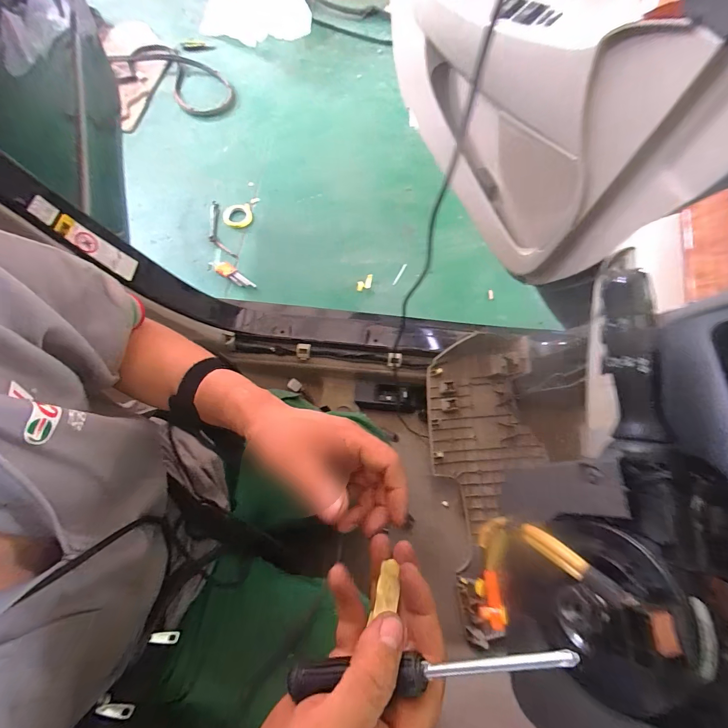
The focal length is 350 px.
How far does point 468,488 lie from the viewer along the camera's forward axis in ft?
2.489

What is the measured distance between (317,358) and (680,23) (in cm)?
73.4

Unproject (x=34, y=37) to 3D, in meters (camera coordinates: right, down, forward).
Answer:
(-1.328, -1.316, 1.413)

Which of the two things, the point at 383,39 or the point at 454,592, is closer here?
the point at 454,592

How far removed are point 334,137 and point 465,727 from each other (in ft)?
5.864

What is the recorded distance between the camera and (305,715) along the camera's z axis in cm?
16.9

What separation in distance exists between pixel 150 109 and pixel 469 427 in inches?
71.91

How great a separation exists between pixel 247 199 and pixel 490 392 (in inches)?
46.05

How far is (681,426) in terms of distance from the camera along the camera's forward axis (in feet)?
0.880

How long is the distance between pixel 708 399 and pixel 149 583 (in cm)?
51.4

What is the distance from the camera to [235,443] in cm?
40.8

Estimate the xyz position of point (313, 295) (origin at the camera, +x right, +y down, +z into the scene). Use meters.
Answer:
(-0.176, -0.237, 1.213)

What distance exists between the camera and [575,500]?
0.779 ft

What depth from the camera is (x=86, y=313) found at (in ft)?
1.027

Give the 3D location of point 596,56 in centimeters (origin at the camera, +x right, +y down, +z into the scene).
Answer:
(32.7, -43.2, 49.2)

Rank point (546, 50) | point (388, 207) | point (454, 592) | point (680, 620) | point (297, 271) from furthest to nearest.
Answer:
1. point (388, 207)
2. point (297, 271)
3. point (454, 592)
4. point (546, 50)
5. point (680, 620)

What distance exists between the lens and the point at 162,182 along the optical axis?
1394 mm

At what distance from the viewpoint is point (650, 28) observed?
0.434 meters

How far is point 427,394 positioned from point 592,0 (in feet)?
2.218

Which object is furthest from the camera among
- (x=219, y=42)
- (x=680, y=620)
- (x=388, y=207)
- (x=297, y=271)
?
(x=219, y=42)

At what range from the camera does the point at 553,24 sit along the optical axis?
1.835 ft

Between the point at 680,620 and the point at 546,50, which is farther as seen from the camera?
the point at 546,50

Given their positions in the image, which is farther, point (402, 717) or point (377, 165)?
point (377, 165)
